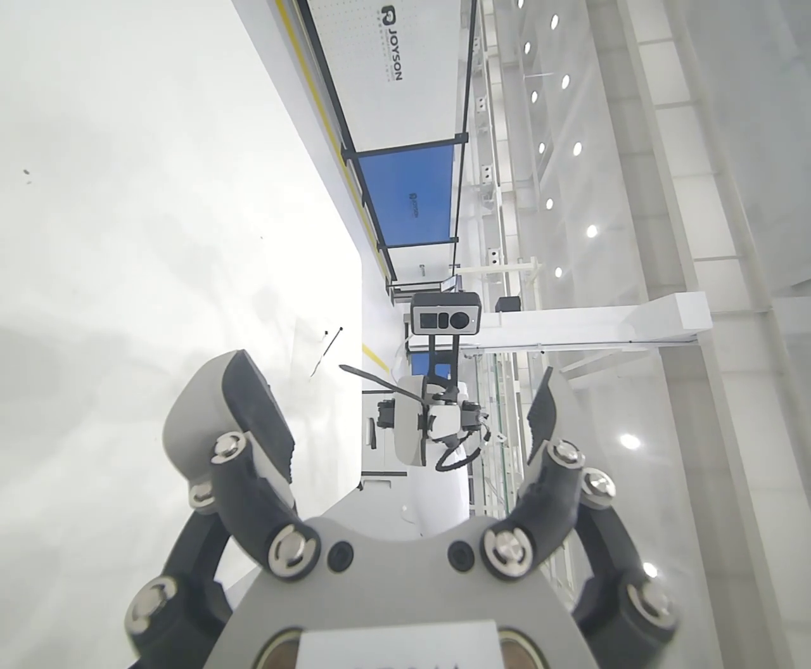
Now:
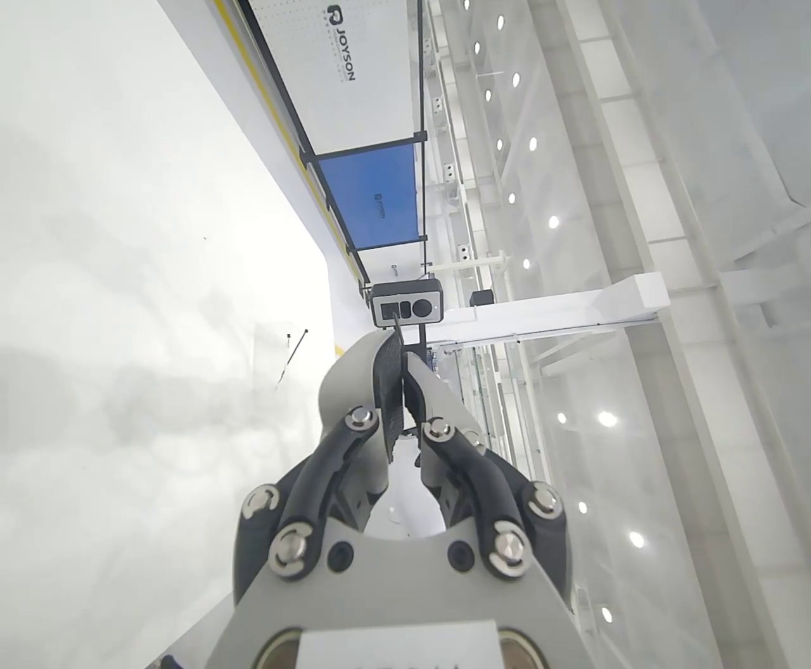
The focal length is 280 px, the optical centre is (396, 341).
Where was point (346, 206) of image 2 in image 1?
[380, 203]
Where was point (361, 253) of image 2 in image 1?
[391, 251]
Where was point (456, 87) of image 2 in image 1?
[501, 87]
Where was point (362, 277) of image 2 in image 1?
[390, 275]
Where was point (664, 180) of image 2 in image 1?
[720, 194]
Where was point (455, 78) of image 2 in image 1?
[501, 78]
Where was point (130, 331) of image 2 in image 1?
[198, 321]
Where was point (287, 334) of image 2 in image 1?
[325, 331]
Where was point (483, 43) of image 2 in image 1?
[534, 43]
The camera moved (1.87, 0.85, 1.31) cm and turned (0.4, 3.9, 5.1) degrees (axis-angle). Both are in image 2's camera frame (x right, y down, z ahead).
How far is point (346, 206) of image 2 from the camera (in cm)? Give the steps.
Match in image 1: (380, 203)
Lens distortion: small
Corrected for the turn = (380, 203) rotated by (-0.4, -3.9, -5.1) degrees = (349, 207)
Parallax in x = 349 − 346 = 3 px, too small to triangulate
Depth ≈ 213.6 cm
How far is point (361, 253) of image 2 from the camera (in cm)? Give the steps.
Match in image 1: (391, 251)
Lens distortion: small
Corrected for the turn = (391, 251) rotated by (-0.4, -3.9, -5.1) degrees = (364, 254)
Parallax in x = 364 − 361 = 3 px, too small to triangulate
Depth ≈ 274.0 cm
